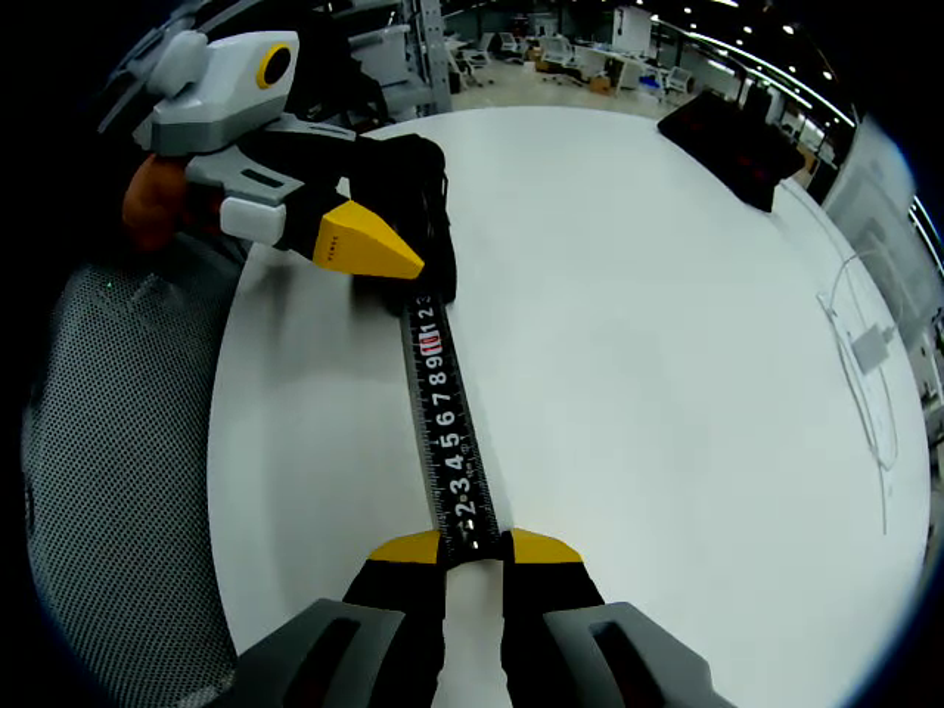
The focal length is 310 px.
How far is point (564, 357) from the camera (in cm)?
15.6
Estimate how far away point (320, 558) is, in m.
0.121
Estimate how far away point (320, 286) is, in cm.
19.0
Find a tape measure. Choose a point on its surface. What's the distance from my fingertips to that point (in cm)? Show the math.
Where the fingertips would meet: at (483, 519), depth ≈ 12.5 cm
Tape measure: at (457, 486), depth ≈ 11.0 cm
Forward = object depth - fingertip depth = 11.0 - 12.5 = -1.5 cm
Right of the fingertips ≈ -1.0 cm
Down from the fingertips ≈ -2.1 cm
Total distance = √(forward² + right² + down²) = √((-1.5)² + (-1.0)² + (-2.1)²) = 2.8 cm
